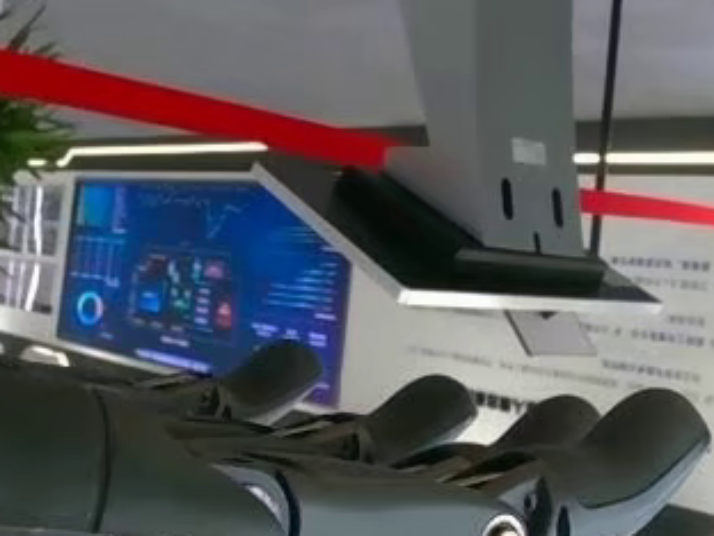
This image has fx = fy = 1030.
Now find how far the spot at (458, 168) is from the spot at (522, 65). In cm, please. 16.3 cm
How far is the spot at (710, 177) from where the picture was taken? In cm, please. 544.1 cm
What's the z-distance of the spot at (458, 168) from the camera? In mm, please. 1182 mm
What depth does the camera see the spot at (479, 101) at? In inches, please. 46.2 in
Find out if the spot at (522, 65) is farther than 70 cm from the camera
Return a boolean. true
